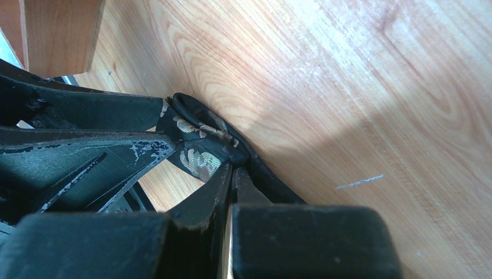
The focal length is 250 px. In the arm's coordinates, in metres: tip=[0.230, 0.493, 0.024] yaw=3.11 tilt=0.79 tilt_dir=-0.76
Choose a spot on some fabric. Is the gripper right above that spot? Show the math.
Fabric: at (210, 143)
Going straight down, the gripper lands at: (242, 162)
Gap right in the picture: about -0.010 m
Gap up in the picture: about 0.017 m
Picture right, in the arm's axes = (cos(yaw), sin(yaw)) = (cos(3.11), sin(3.11)) = (-1.000, 0.032)
Picture up, in the arm's axes = (-sin(yaw), cos(yaw)) = (-0.032, -1.000)
Move = gap right * picture right + gap up * picture up = -0.010 * (-1.000, 0.032) + 0.017 * (-0.032, -1.000) = (0.009, -0.017) m
Target = tip + move = (0.230, 0.493) + (0.009, -0.017) = (0.239, 0.476) m
Length of the move = sqrt(0.009^2 + (-0.017)^2) = 0.019 m
Lined up (within 0.02 m)? 0.019 < 0.02, so yes
